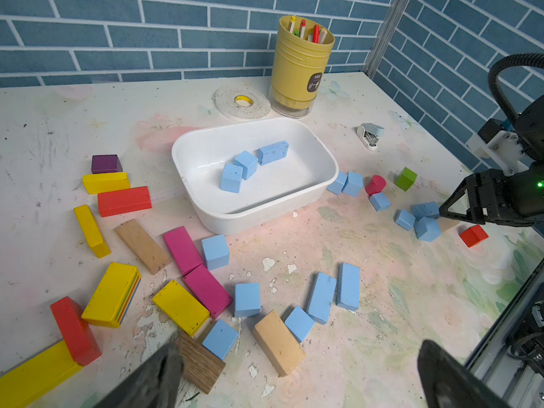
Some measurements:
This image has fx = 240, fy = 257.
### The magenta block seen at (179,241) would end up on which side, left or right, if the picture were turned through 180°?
right

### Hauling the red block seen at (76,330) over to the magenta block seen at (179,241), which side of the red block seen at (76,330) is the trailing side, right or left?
left

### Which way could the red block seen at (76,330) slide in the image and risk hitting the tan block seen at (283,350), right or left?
right

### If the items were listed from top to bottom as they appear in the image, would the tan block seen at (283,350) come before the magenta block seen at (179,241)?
no

